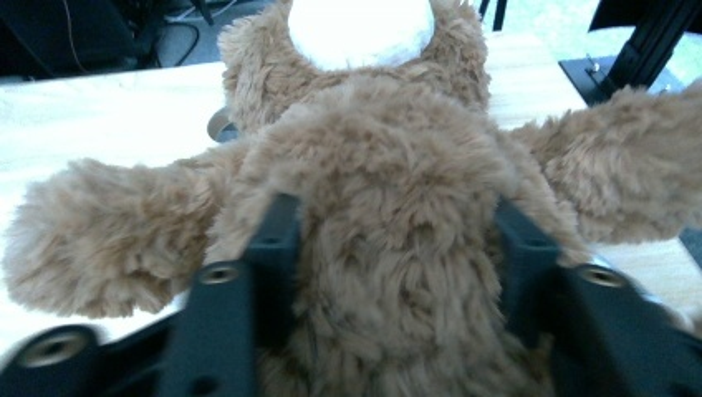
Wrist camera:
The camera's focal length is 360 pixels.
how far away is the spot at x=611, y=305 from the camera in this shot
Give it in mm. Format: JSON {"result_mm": 60}
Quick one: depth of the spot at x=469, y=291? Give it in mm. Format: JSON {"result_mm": 78}
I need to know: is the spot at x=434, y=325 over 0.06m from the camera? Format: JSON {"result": true}
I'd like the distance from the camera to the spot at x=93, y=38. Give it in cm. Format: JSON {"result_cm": 125.0}
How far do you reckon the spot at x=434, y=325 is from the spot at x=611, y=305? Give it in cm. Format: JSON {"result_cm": 3.1}
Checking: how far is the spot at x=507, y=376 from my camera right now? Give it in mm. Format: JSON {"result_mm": 74}
